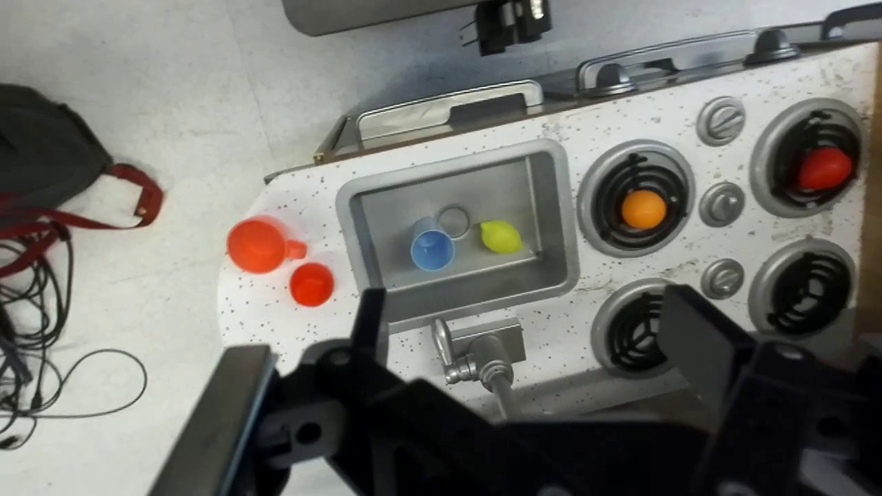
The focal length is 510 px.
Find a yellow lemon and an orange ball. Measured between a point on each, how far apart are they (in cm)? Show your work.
Yellow lemon: at (500, 237), depth ≈ 59.3 cm
Orange ball: at (644, 209), depth ≈ 51.5 cm
Gap in the image plane ≈ 14.0 cm
Depth gap = 59.3 − 51.5 = 7.8 cm
Total distance = √(gap in the image plane² + depth gap²) = √(14.0² + 7.8²) = 16.0 cm
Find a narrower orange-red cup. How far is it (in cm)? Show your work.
Location: (311, 284)
Edge pixels: (289, 285), (334, 285)
Span in pixels = 334 − 289 = 45 px
Real span ≈ 4.8 cm
Depth = focal length × real span ÷ span in pixels = 510 × 4.8 ÷ 45 = 54.4 cm
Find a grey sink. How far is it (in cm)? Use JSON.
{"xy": [567, 207], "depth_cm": 55.1}
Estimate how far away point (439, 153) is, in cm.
52.6
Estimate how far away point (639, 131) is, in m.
0.530
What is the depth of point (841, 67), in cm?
52.6
